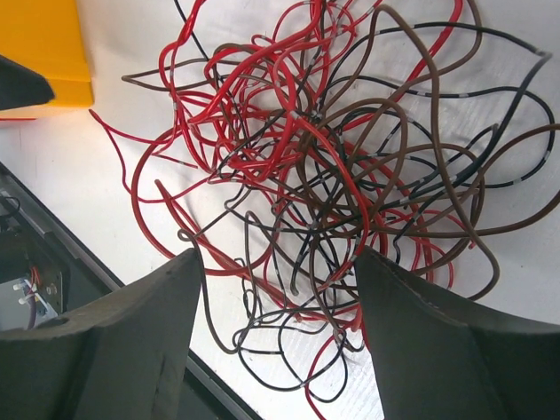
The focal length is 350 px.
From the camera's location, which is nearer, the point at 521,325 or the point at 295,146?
the point at 521,325

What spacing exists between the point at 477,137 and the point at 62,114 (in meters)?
0.35

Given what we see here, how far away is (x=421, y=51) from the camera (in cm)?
14.8

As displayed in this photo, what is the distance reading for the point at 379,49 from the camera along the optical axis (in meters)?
0.16

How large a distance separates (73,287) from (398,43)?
40.2 centimetres

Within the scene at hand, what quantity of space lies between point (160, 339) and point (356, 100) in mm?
137

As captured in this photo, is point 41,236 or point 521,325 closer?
point 521,325

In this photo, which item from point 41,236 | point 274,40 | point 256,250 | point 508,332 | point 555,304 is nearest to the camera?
point 508,332

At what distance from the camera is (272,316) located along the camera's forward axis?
0.748 ft

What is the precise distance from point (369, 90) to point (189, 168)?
13.6 cm

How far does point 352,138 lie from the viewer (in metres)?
0.18

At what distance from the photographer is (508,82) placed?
137 mm

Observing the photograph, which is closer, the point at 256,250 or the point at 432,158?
the point at 432,158

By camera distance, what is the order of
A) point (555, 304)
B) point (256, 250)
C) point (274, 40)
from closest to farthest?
point (555, 304), point (274, 40), point (256, 250)

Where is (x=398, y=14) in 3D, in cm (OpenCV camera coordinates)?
(5.2, -8.6, 15.2)

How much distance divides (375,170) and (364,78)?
1.76 inches

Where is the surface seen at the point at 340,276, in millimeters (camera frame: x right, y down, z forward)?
(32, 36, 187)

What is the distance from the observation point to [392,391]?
102 millimetres

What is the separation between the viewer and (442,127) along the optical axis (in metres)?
0.15

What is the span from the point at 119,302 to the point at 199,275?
0.185 ft

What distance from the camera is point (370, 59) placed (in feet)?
0.54

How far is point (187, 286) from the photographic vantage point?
0.13 metres

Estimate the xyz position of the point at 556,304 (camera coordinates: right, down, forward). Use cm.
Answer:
(11.5, 3.9, 14.2)
